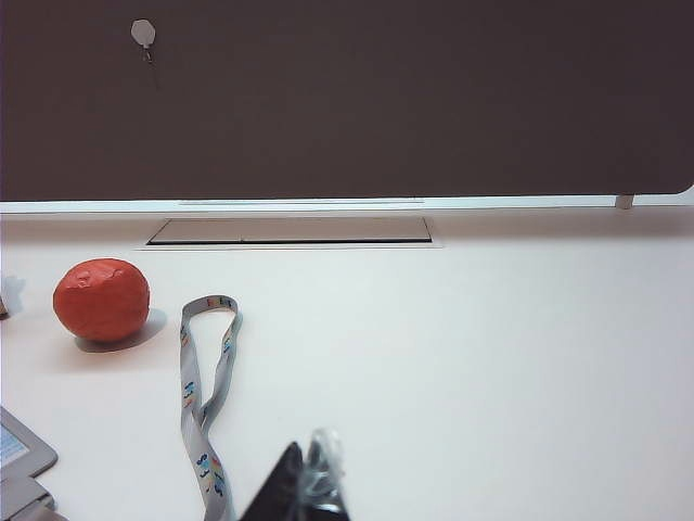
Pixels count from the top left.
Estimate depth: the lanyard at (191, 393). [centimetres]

approximately 36.1 cm

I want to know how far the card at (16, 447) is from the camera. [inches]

approximately 12.5 in

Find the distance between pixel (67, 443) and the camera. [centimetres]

approximately 32.4 cm

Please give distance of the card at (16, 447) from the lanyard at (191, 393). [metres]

approximately 0.110 m

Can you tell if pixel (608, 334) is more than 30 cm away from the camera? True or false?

true

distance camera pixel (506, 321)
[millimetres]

approximately 458 mm

